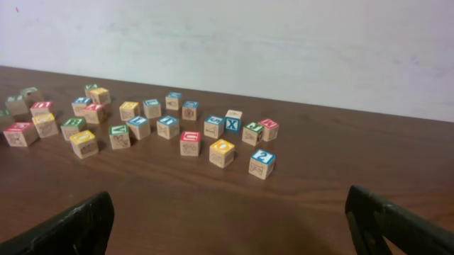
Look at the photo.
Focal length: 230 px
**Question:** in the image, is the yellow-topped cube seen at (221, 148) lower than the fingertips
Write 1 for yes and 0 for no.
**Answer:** 0

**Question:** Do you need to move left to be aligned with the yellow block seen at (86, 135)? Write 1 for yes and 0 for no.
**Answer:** 1

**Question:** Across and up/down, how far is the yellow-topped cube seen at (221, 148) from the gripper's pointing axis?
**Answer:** left: 0.6cm, down: 11.1cm

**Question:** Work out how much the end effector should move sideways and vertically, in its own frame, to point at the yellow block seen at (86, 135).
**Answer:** left: 22.5cm, down: 9.5cm

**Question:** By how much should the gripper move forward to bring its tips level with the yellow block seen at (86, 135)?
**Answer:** around 25.6cm

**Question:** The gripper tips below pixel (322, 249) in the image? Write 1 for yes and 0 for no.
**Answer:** 0

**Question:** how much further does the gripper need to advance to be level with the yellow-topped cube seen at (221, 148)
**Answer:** around 24.4cm

